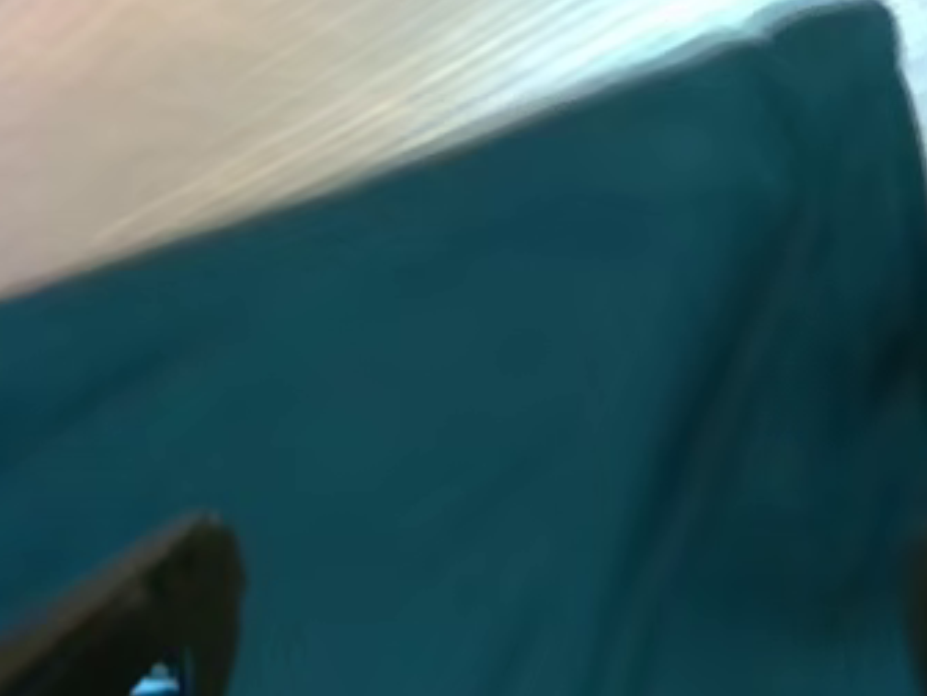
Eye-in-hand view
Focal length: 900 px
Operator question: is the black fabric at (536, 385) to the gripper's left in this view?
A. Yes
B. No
A
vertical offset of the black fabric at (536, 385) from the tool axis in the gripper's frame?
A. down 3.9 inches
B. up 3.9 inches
A
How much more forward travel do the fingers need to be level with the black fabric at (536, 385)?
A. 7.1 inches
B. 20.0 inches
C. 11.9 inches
A
